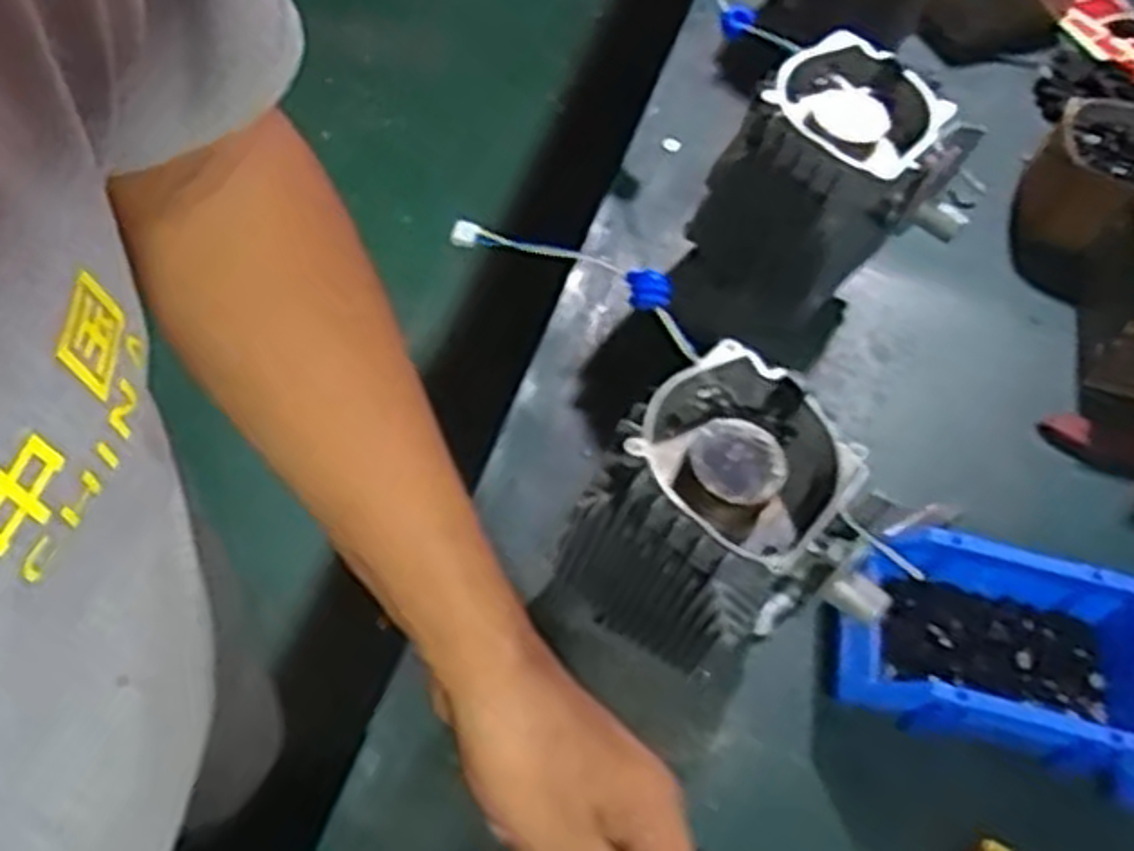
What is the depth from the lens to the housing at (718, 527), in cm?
67.6
